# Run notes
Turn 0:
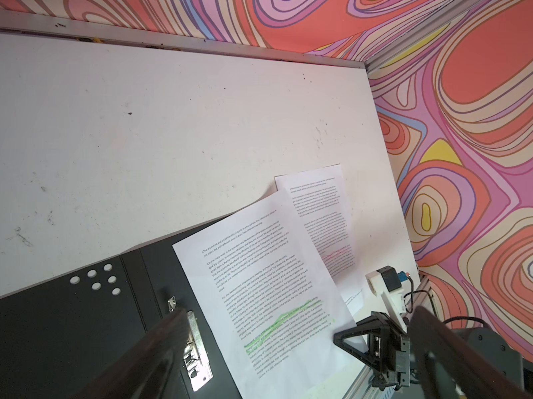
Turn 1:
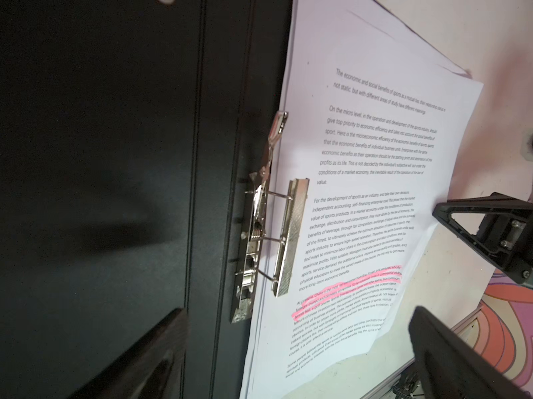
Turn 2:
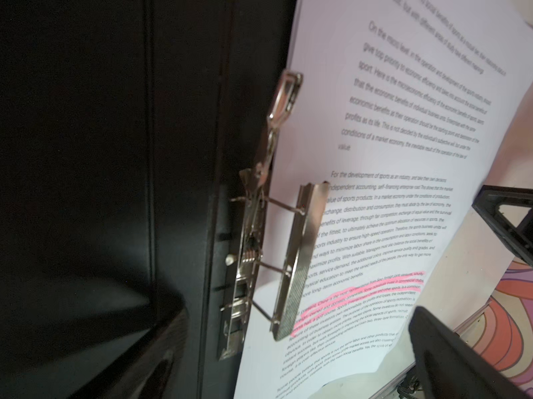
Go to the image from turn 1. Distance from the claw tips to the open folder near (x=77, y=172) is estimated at 10.4 cm.
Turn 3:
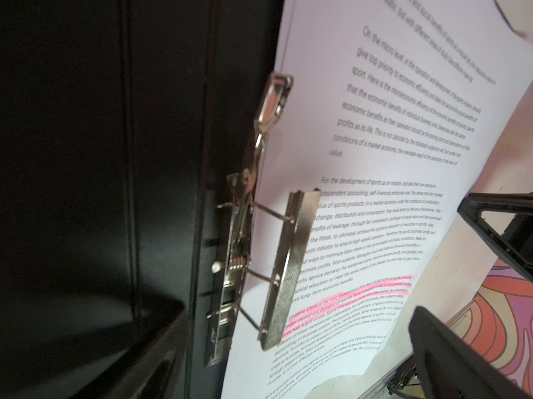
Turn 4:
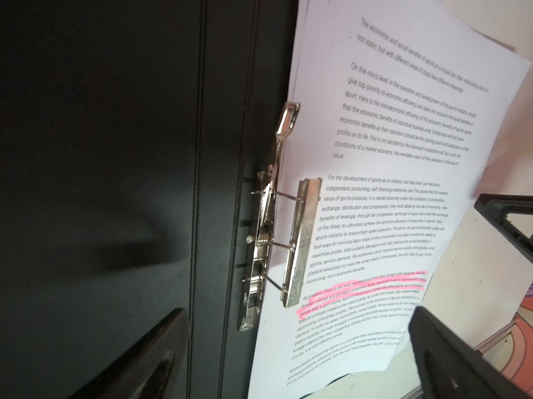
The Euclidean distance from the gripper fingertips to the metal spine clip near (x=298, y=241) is 3.5 cm.
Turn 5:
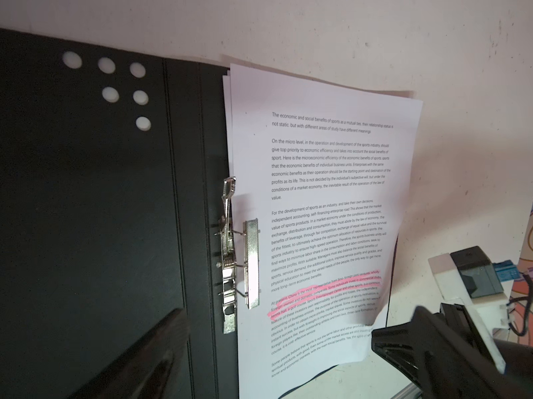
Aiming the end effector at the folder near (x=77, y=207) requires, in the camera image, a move up.
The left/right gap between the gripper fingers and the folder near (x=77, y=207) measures 13.0 cm to the left.
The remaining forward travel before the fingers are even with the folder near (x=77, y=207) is 5.8 cm.
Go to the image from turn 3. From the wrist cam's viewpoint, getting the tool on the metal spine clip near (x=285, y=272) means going up.
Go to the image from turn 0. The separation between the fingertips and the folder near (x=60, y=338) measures 30.8 cm.
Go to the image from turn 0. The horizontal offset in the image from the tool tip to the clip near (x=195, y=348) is 14.0 cm to the left.
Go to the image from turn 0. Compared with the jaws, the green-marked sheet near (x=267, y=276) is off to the left.
